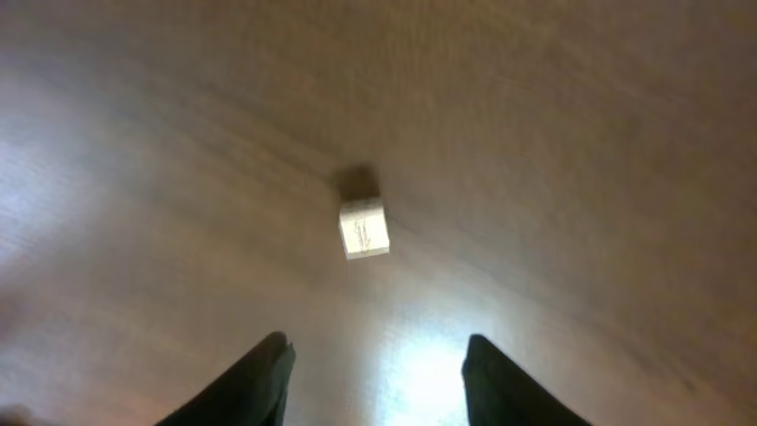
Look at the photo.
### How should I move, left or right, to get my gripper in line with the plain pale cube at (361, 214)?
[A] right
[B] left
B

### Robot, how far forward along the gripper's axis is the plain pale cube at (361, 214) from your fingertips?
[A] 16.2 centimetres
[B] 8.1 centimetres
A

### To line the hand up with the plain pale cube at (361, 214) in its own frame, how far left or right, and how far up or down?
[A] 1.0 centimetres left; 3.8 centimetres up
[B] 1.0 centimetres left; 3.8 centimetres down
B

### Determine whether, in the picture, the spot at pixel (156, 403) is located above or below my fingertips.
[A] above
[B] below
B

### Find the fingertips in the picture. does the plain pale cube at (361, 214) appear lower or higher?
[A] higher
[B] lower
A

